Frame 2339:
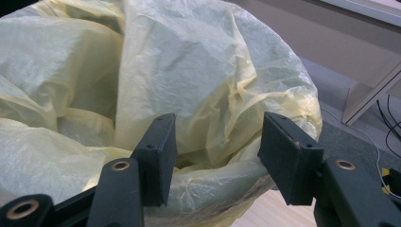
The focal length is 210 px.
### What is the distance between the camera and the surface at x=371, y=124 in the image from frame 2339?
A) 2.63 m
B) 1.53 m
B

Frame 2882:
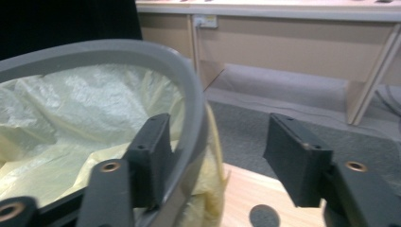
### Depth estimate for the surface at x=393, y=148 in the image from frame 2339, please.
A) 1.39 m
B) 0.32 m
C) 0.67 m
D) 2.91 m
A

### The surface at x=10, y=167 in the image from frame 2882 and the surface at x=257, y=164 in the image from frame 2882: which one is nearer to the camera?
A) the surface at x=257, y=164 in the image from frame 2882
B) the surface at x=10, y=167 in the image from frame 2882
B

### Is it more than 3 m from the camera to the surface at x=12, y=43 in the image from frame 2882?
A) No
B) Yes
A

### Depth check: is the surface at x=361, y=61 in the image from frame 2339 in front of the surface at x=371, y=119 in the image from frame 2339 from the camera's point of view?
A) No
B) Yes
B

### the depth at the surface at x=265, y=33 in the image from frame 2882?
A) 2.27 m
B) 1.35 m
B

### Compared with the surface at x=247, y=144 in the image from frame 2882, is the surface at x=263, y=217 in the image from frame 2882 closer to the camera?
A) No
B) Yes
B

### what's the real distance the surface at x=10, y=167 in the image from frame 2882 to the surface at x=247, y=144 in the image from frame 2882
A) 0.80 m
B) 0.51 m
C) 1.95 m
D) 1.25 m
D

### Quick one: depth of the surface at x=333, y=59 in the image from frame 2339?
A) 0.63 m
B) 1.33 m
B

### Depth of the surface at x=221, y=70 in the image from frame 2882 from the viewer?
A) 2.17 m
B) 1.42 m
A

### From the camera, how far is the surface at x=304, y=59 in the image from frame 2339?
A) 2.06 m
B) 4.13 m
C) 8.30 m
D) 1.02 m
A

